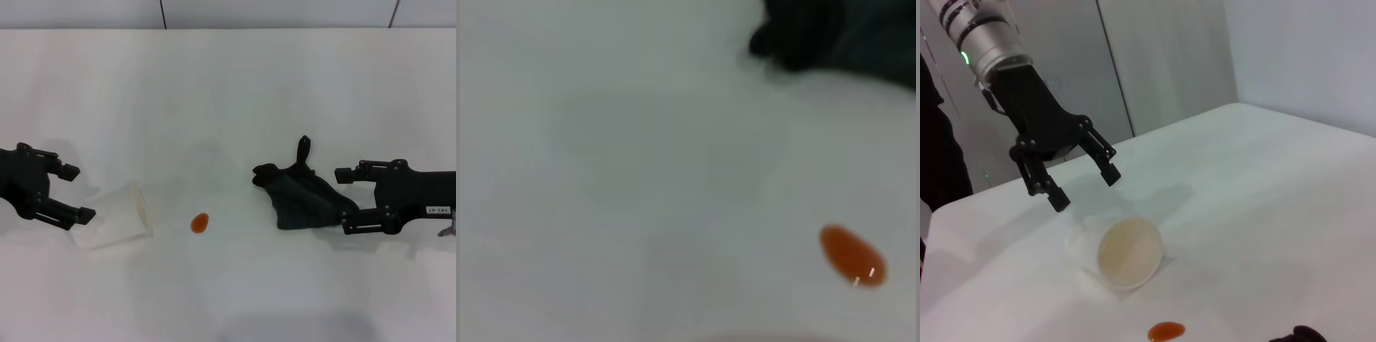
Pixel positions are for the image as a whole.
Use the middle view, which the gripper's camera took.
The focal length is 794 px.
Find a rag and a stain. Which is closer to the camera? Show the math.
Rag: at (864, 21), depth ≈ 37.1 cm
Stain: at (853, 256), depth ≈ 32.3 cm
Comparison: 32.3 < 37.1
Closer to the camera: stain
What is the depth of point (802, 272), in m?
0.316
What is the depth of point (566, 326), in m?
0.289
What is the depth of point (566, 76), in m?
0.365
